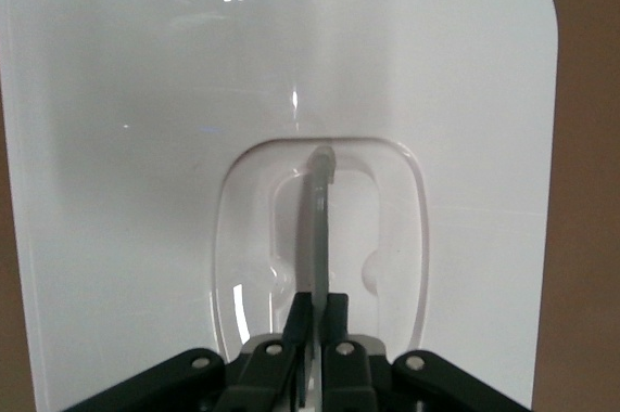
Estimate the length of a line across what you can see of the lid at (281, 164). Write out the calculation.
True span ≈ 22.5 cm
Opposite edges: (9, 164), (549, 164)
Apparent span = 549 - 9 = 540 px
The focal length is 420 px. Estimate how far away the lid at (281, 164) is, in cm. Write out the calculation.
Distance = focal length × true span / apparent span = 420 × 22.5 / 540 = 17.5 cm
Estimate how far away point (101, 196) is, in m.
0.163
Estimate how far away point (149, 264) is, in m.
0.169
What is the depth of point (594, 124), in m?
0.456
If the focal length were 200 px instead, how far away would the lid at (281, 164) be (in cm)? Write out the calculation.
Distance = focal length × true span / apparent span = 200 × 22.5 / 540 = 8.3 cm
